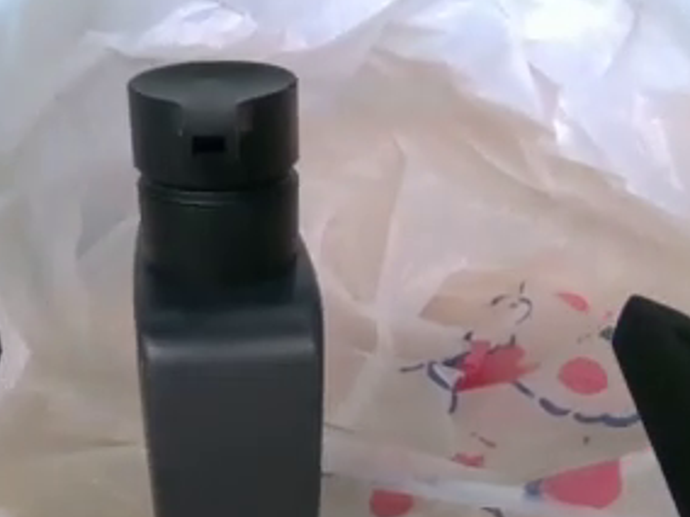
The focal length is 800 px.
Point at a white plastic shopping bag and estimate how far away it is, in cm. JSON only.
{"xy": [584, 141], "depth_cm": 26.1}
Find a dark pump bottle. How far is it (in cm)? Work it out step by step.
Location: (227, 302)
Edge pixels: (139, 370), (321, 358)
Span in the image = sqrt((321 - 139)**2 + (370 - 358)**2) = 182 px
Actual span ~ 3.3 cm
Depth = focal length * actual span / span in the image = 800 * 3.3 / 182 = 14.5 cm
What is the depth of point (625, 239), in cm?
28.6
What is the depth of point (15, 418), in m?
0.230
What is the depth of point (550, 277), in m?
0.324
